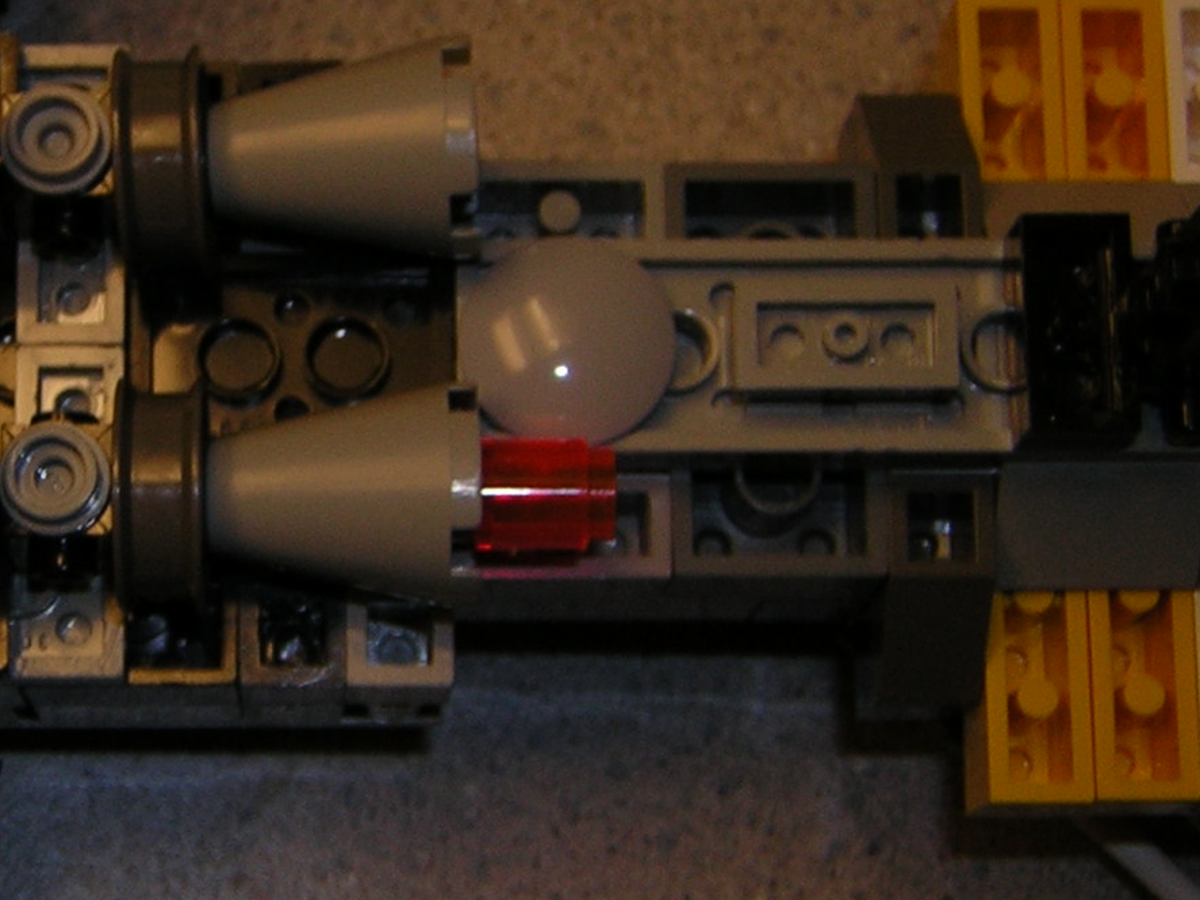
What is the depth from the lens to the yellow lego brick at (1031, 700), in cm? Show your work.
Edges: (1023, 591), (1031, 804)
Actual size across the view ≈ 1.7 cm
Size in the image = √((1031 - 1023)² + (804 - 591)²) = 213 px
Focal length ≈ 3190 px
Distance from the camera = focal length · actual size / size in the image = 3190 · 1.7 / 213 = 25.5 cm
